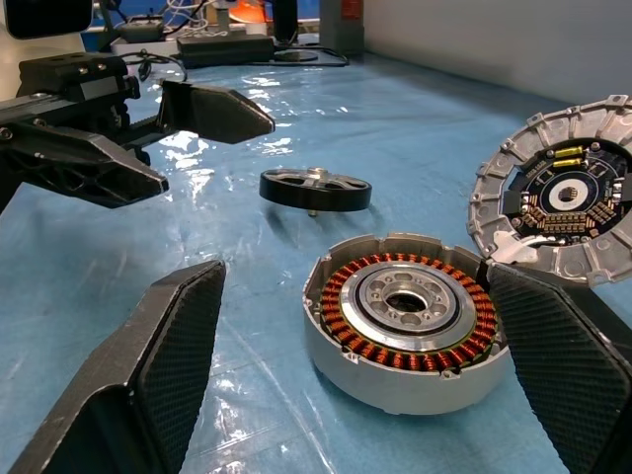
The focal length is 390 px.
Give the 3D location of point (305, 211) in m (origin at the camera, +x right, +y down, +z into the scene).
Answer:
(-0.005, -0.021, 0.303)

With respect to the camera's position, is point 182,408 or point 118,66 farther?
point 118,66

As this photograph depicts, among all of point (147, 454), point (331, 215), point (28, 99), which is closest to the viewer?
point (147, 454)

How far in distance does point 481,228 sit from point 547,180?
3.1 cm

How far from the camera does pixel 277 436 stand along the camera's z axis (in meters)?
0.15

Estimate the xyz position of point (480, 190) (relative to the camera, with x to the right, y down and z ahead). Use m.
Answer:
(0.071, -0.021, 0.163)

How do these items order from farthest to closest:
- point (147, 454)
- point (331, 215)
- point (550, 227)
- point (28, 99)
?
point (331, 215)
point (28, 99)
point (550, 227)
point (147, 454)

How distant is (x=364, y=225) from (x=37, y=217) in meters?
0.26

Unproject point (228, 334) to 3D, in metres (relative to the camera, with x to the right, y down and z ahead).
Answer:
(-0.042, 0.048, 0.195)

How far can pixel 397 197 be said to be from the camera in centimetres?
32.7

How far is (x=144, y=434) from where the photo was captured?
0.06m

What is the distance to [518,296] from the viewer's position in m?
0.09

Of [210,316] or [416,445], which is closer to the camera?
[210,316]

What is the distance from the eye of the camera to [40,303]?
0.728 feet

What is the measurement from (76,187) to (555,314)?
0.537 feet

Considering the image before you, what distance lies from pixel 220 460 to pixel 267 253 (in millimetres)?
138

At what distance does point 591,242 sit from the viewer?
0.428 feet

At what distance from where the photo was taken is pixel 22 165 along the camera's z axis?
0.17 metres

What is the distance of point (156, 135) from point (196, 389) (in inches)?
7.21

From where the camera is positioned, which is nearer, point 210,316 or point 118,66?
point 210,316

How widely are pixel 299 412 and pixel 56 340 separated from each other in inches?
5.28

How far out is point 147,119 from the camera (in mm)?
221

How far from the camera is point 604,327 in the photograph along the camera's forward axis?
67 mm
